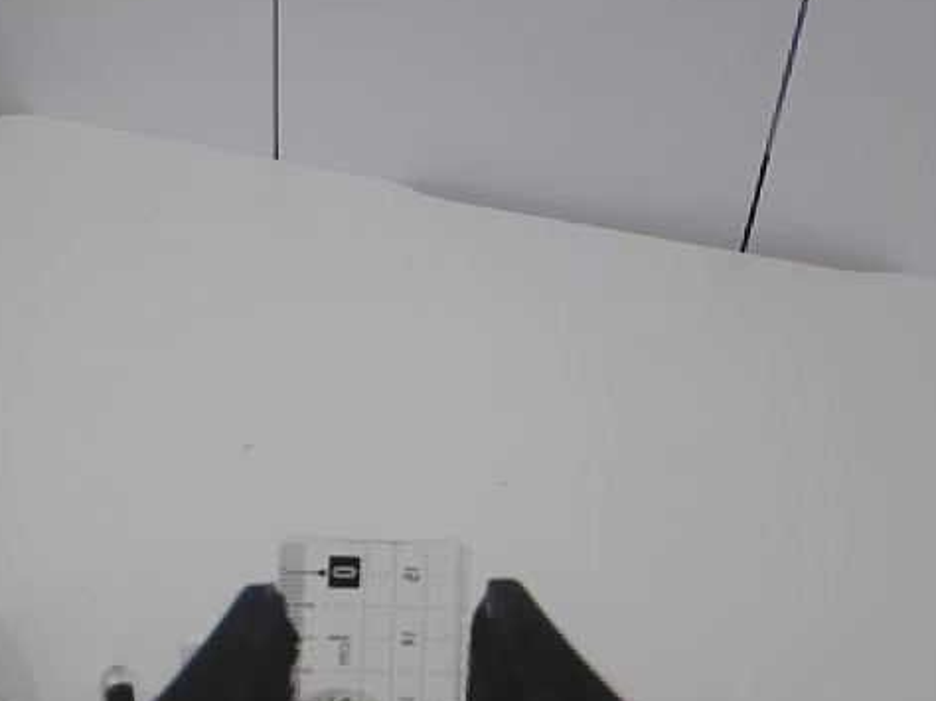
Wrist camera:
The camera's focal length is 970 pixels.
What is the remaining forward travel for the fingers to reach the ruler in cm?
3.0 cm
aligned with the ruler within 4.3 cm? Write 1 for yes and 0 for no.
1
